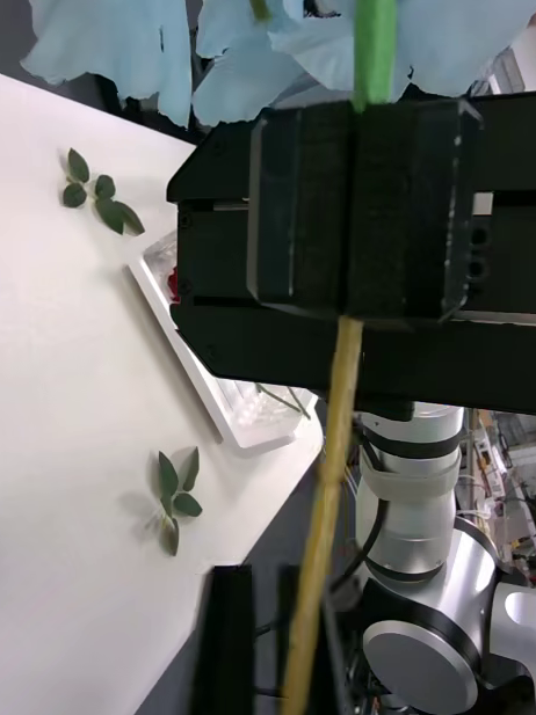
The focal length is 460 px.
How much extra distance from the camera does the spot at pixel (96, 327) have compared with the spot at pixel (53, 654)? In cm, please. 16.3
How far into the scene is the spot at pixel (497, 400), counting from the camera? In cm, please. 9.9
what is distance of the spot at pixel (455, 584) to the camera
In cm, please. 32.4
Depth reading at the spot at pixel (131, 582)? In cm, please. 49.9
Could you estimate how far the spot at pixel (233, 111) is from the camera? In cm, please. 11.8
Quick one: depth of the spot at pixel (530, 665)? In cm, please. 29.3
I want to know how far the spot at pixel (131, 582) is from the spot at pixel (497, 400). In cm, please. 50.6
